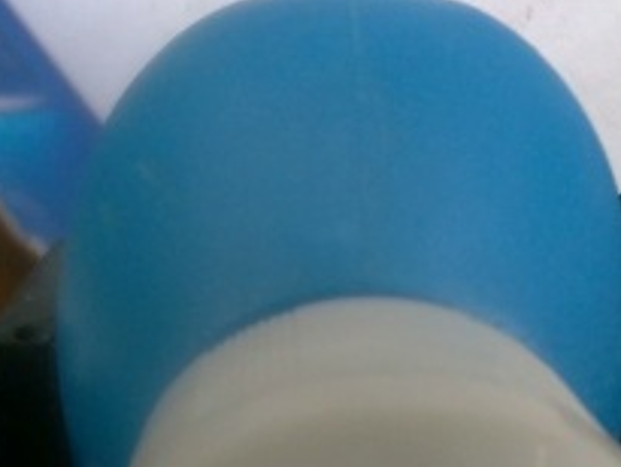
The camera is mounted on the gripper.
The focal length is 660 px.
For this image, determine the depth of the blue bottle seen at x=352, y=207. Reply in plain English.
The range from the camera to the blue bottle seen at x=352, y=207 is 78 mm.
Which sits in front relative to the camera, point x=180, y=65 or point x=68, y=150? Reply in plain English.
Point x=180, y=65 and point x=68, y=150 differ in depth, and the closer of them is point x=180, y=65.
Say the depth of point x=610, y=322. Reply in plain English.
Seen from the camera, point x=610, y=322 lies at a depth of 91 mm.
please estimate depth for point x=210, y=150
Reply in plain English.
Looking through the camera, point x=210, y=150 is about 82 mm away.
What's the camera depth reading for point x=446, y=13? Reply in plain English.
The depth at point x=446, y=13 is 95 mm.
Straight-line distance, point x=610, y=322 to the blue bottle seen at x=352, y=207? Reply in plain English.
As the crow flies, point x=610, y=322 to the blue bottle seen at x=352, y=207 is 40 mm.
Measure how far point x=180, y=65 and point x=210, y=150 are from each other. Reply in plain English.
Straight-line distance, point x=180, y=65 to point x=210, y=150: 16 mm.
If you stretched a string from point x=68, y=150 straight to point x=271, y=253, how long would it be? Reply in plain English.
Point x=271, y=253 lies at a distance from point x=68, y=150 of about 259 mm.
